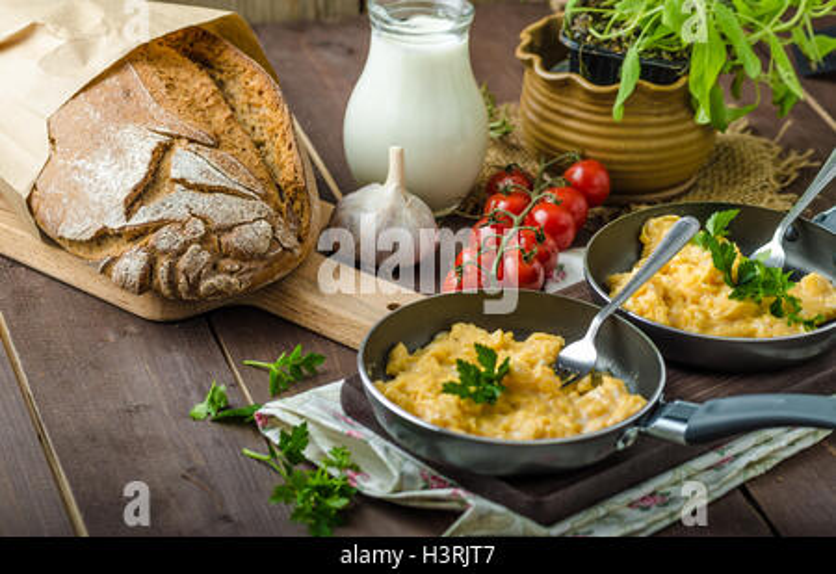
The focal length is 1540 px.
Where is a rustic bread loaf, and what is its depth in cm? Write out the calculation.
Position in the image: (179, 173)
Edge pixels: (49, 125), (316, 225)
Size in pixels = sqrt((316 - 49)**2 + (225 - 125)**2) = 285 px
Actual size ~ 18.5 cm
Distance = focal length * actual size / size in pixels = 1540 * 18.5 / 285 = 100.0 cm
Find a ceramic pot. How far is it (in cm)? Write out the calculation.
Position in the image: (593, 129)
Edge pixels: (517, 56), (695, 173)
Size in pixels = sqrt((695 - 517)**2 + (173 - 56)**2) = 213 px
Actual size ~ 16.1 cm
Distance = focal length * actual size / size in pixels = 1540 * 16.1 / 213 = 116.4 cm
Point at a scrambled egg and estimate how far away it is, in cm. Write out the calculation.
Position in the image: (519, 396)
Edge pixels: (387, 370), (643, 405)
Size in pixels = sqrt((643 - 387)**2 + (405 - 370)**2) = 258 px
Actual size ~ 14.4 cm
Distance = focal length * actual size / size in pixels = 1540 * 14.4 / 258 = 86.0 cm
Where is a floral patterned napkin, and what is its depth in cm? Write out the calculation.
Position in the image: (502, 521)
Edge pixels: (262, 431), (814, 443)
Size in pixels = sqrt((814 - 262)**2 + (443 - 431)**2) = 552 px
Actual size ~ 30.9 cm
Distance = focal length * actual size / size in pixels = 1540 * 30.9 / 552 = 86.2 cm
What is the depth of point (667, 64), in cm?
111.8
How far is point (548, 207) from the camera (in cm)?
109.7
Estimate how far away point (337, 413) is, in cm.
90.4
